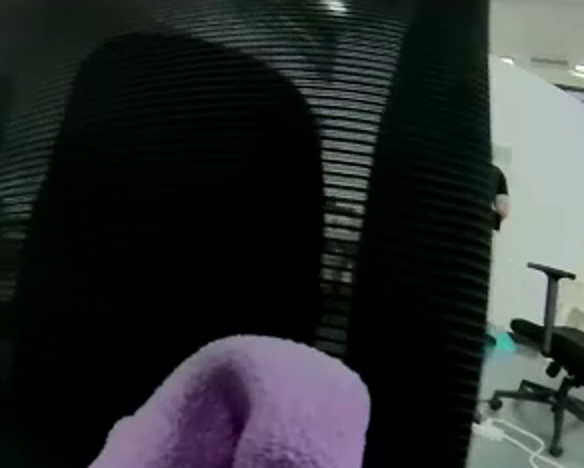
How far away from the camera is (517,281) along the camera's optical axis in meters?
2.21

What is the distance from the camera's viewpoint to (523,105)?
238.6cm

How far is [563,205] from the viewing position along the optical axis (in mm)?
2089

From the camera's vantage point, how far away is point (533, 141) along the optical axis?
229.8 centimetres

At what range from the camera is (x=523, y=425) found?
860 mm

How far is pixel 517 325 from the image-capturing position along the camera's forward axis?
41.88 inches

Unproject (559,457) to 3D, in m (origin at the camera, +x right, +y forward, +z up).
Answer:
(0.952, 0.629, -0.697)

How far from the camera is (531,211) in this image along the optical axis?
2.23 metres

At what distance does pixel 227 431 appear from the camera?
8.1 centimetres

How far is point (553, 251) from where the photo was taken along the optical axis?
6.835 ft
